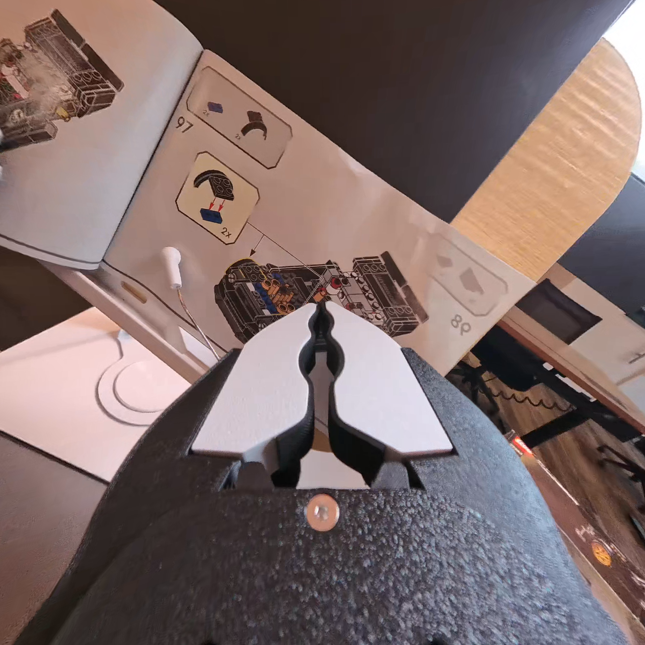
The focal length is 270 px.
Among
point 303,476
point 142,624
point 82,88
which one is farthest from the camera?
point 303,476

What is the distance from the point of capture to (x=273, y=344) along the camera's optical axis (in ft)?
0.321

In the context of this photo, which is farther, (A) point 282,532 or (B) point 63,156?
(B) point 63,156

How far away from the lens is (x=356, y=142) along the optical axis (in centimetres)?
13.1

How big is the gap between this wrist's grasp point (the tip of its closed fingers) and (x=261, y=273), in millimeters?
38

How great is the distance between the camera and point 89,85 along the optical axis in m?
0.110

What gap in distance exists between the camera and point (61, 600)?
0.043 metres

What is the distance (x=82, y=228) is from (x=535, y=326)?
7.126 feet

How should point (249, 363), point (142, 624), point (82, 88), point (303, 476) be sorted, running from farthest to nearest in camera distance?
point (303, 476), point (82, 88), point (249, 363), point (142, 624)

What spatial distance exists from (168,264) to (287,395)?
0.111 meters

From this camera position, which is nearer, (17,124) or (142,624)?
(142,624)

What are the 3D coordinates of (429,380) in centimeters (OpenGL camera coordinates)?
(3.3, -1.8, -8.3)

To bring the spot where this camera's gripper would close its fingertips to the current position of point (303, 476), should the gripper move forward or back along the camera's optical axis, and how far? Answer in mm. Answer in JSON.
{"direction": "forward", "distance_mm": 157}

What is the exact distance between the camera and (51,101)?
0.109 metres

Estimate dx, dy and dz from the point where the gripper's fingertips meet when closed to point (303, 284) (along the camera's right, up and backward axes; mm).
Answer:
(-10, 13, -2)

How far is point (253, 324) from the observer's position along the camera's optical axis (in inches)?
6.02

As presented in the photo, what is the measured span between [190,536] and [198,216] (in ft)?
0.464

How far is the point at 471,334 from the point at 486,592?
11.6cm

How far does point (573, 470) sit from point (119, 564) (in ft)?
10.948

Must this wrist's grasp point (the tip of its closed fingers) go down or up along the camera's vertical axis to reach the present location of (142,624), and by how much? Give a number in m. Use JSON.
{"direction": "down", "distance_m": 0.050}

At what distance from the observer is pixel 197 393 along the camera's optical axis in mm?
78

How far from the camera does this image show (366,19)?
4.73 inches

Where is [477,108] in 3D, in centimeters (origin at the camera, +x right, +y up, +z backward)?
(7.1, 9.9, -12.5)

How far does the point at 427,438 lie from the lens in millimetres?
67

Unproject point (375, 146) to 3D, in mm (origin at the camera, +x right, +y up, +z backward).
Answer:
(25, 85, -131)

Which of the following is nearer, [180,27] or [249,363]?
[249,363]
